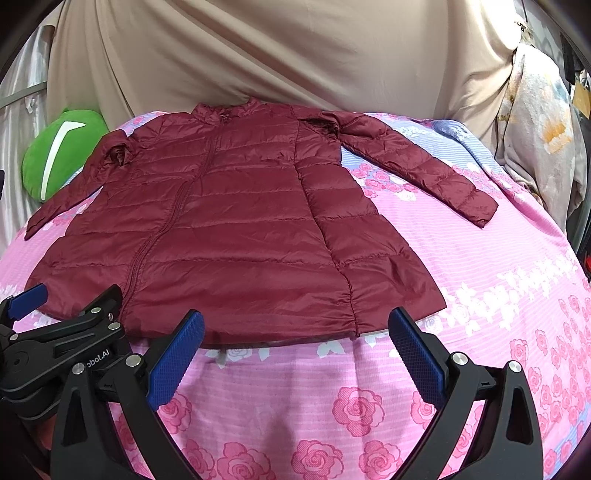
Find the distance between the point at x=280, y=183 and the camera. 30.7 centimetres
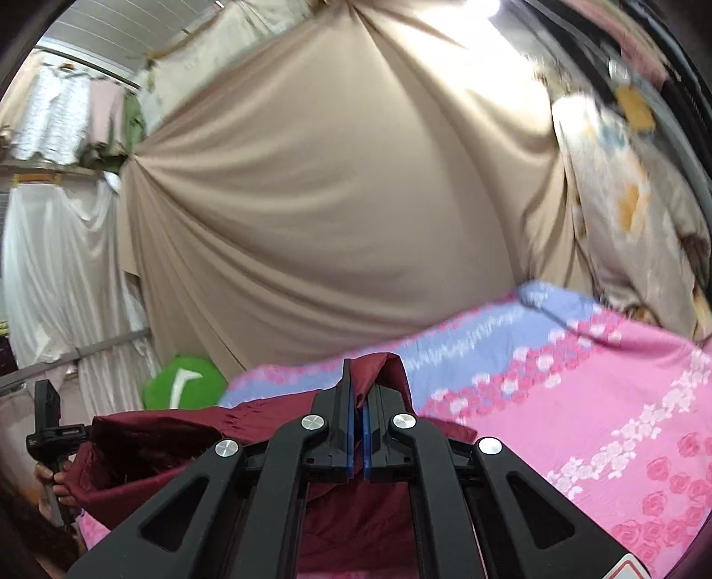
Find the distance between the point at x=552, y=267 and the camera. 59.6 centimetres
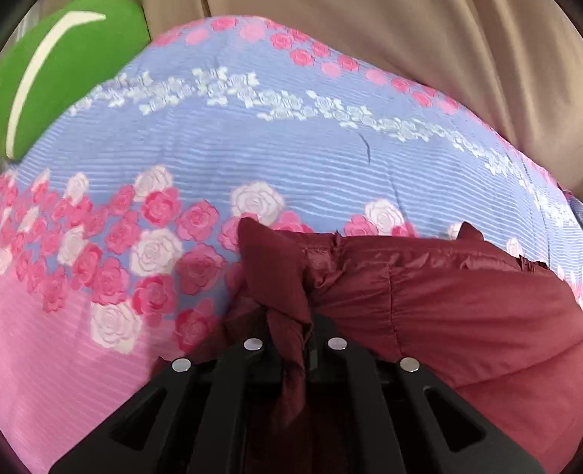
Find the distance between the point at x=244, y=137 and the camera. 19.3 centimetres
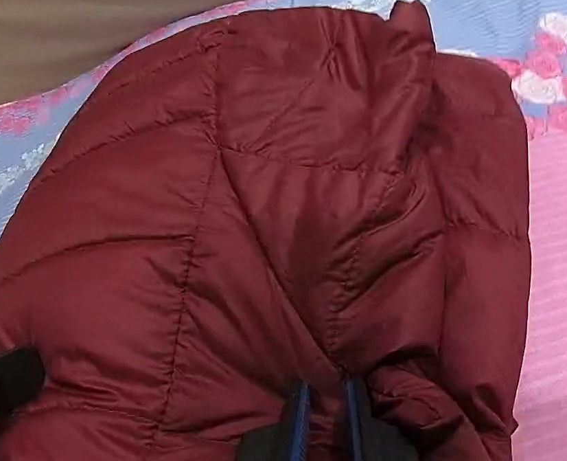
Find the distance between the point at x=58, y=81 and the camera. 61.4 centimetres
